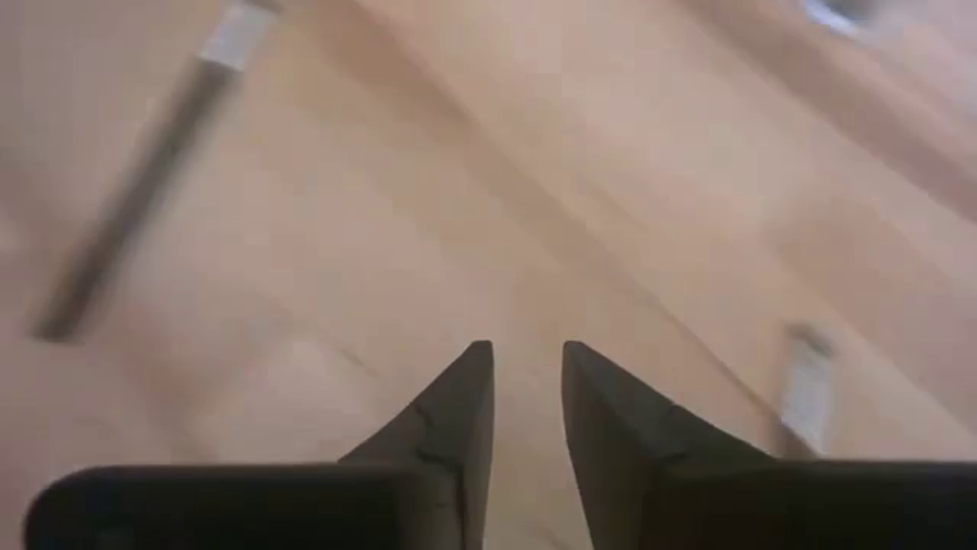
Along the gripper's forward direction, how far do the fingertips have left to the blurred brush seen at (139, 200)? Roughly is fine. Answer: The along-axis distance from the fingertips to the blurred brush seen at (139, 200) works out to 6 centimetres.
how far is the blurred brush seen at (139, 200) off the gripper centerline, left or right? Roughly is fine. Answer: Lining my fingers up with the blurred brush seen at (139, 200) takes a sideways move of 12 centimetres to the left.
